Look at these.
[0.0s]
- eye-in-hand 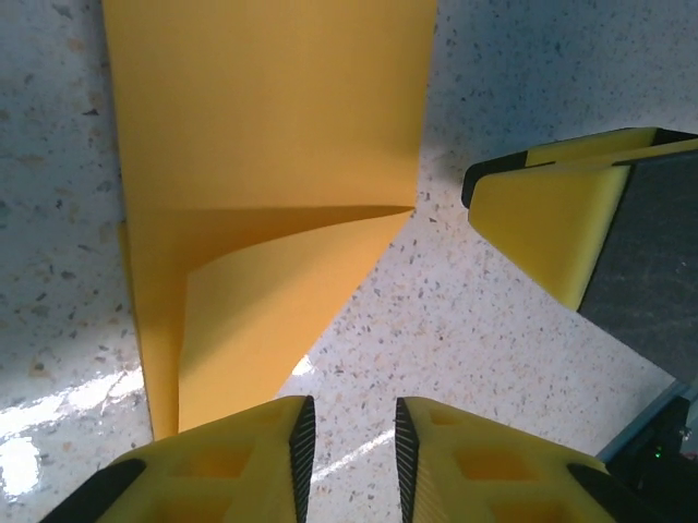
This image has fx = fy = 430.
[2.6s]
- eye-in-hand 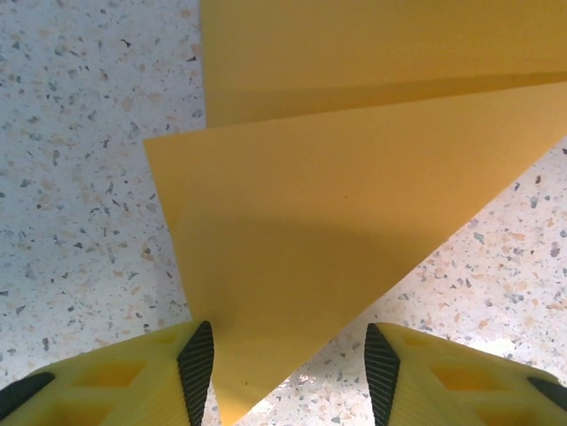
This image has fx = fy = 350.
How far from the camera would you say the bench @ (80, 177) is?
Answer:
0.111 metres
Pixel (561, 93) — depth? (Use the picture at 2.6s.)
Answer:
0.100 metres
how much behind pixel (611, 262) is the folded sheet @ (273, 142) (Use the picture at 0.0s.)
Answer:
0.027 metres
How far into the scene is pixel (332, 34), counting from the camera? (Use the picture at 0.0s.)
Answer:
0.128 metres
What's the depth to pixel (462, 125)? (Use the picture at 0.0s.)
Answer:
0.168 metres
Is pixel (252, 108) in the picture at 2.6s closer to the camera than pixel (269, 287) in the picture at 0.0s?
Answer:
yep
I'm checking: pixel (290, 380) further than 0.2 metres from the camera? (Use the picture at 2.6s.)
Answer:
nope
